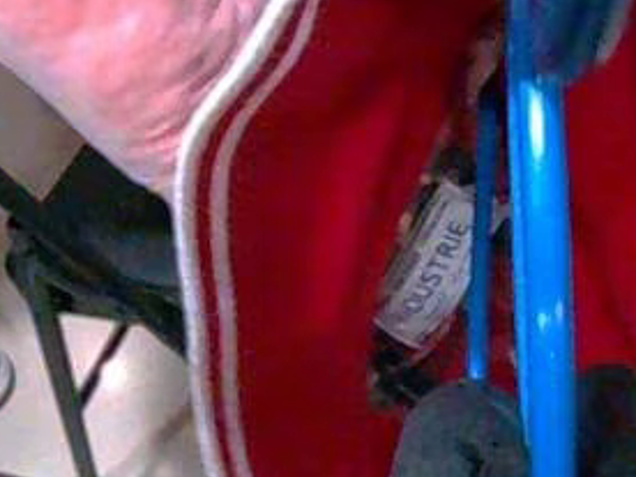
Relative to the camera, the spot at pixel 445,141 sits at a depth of 164mm.
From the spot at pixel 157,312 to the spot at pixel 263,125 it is 652mm.
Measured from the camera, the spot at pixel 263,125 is 130mm away.
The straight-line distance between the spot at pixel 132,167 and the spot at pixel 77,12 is 135mm.
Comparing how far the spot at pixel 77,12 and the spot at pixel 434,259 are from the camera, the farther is the spot at pixel 77,12.
